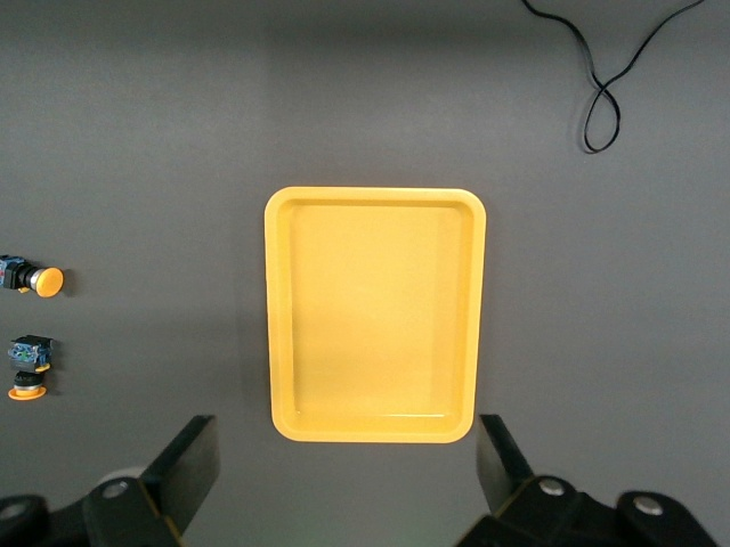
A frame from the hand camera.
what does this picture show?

an empty yellow tray on a plain grey surface, with two small push-button-like parts on the left, a black cable at the top right and black gripper fingers at the bottom.

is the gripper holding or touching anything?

no, it looks empty

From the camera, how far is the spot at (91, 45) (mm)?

519 millimeters

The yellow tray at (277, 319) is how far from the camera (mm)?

555 millimeters

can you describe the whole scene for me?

a shallow yellow tray with rounded corners sits empty in the middle of a grey surface. over on the left are two small parts with orange round ends and blue and black bodies, and a thin black cable loops over itself at the top right. two black gripper fingers reach in from the bottom corners.

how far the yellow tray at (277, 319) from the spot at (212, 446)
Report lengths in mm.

411 millimeters

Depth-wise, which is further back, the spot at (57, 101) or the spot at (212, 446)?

The spot at (57, 101)

